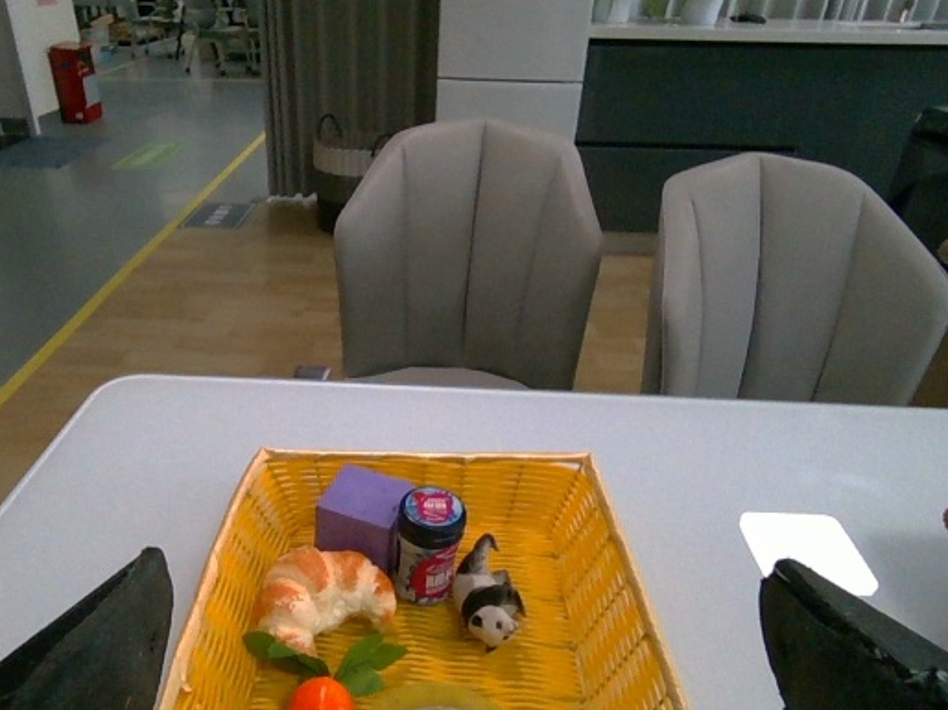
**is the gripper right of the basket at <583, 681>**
no

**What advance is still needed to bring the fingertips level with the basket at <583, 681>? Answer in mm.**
259 millimetres

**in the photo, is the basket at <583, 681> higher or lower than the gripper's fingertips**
lower

